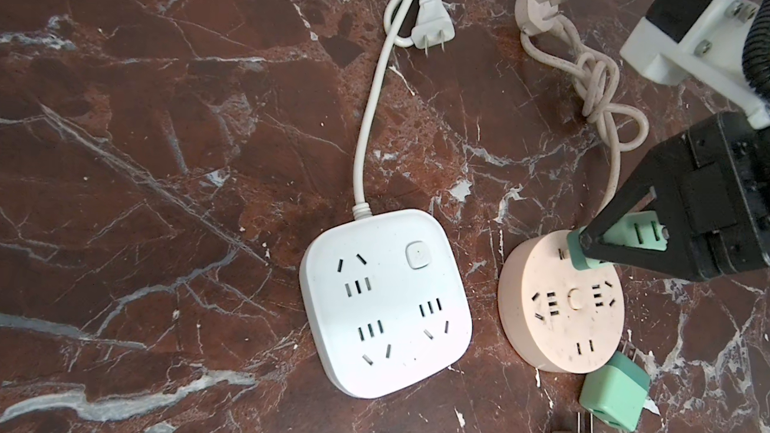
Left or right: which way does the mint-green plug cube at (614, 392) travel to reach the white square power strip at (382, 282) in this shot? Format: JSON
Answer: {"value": "left"}
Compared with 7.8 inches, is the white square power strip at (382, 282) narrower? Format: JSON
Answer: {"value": true}
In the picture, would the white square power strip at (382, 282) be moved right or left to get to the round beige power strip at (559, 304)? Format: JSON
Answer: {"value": "right"}
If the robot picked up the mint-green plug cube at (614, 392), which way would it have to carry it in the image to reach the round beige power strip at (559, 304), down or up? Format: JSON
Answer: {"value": "up"}
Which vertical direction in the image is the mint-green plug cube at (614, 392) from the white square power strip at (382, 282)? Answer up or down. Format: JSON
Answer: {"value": "down"}
